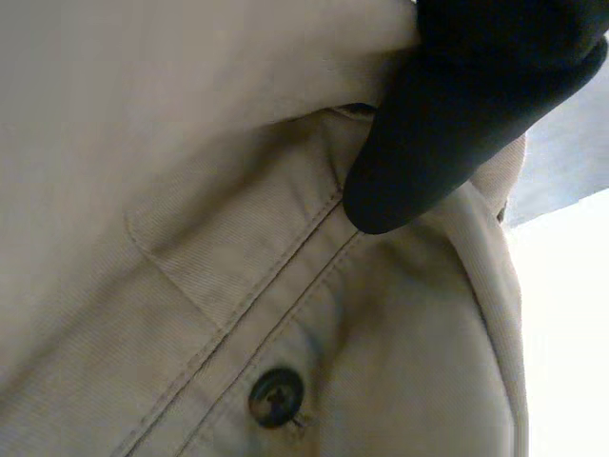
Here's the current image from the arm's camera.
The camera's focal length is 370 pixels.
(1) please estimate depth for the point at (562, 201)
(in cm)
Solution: 94.9 centimeters.
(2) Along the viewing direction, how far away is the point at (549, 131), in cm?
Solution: 101.4 centimeters.
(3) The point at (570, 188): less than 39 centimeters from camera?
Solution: No.
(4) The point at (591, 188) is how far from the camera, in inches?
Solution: 39.5 inches.
